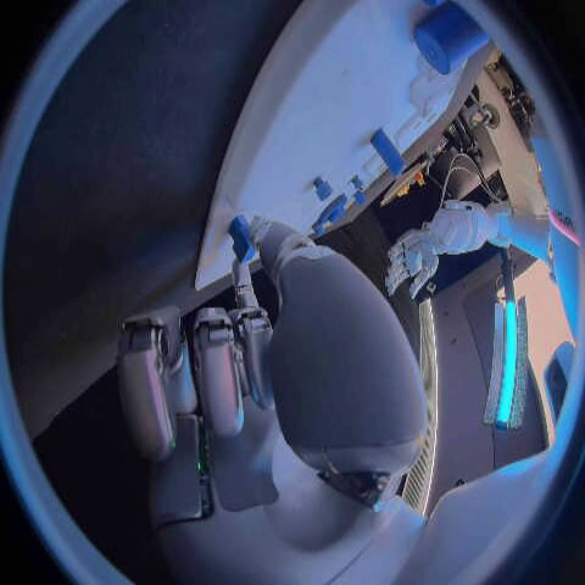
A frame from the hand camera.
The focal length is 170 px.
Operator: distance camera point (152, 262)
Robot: roughly 9.1 cm
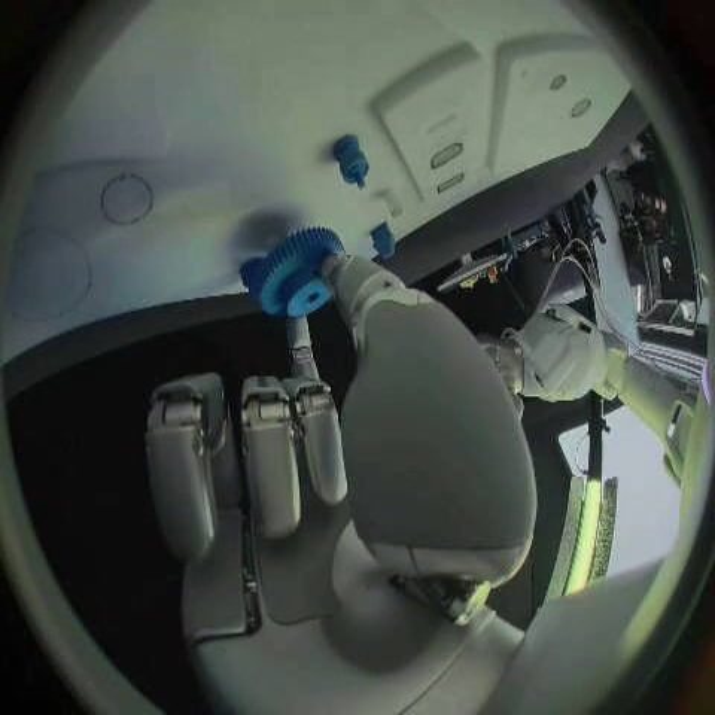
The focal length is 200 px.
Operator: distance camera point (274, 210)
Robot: roughly 10.3 cm
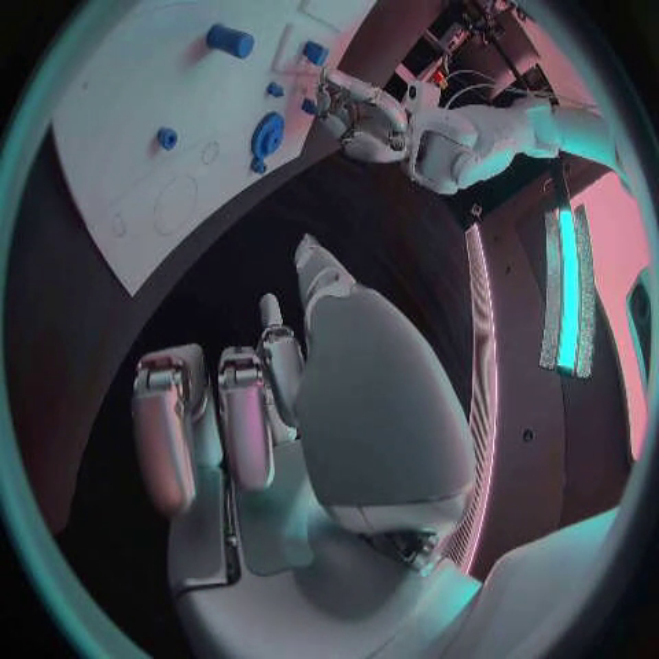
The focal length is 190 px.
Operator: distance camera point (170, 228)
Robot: roughly 16.6 cm
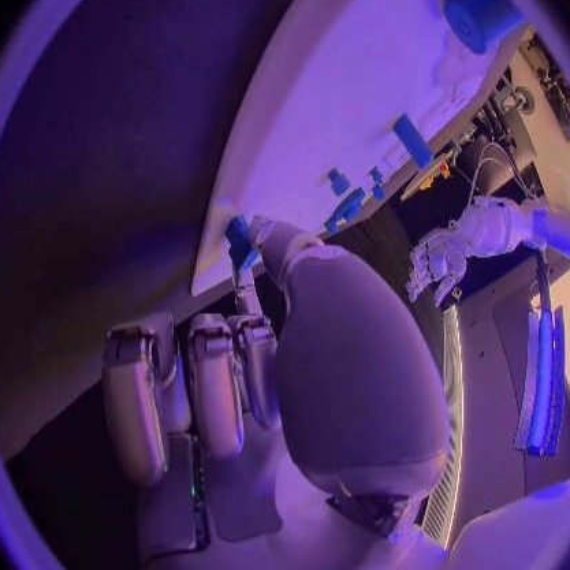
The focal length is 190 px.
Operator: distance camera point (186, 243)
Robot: roughly 11.1 cm
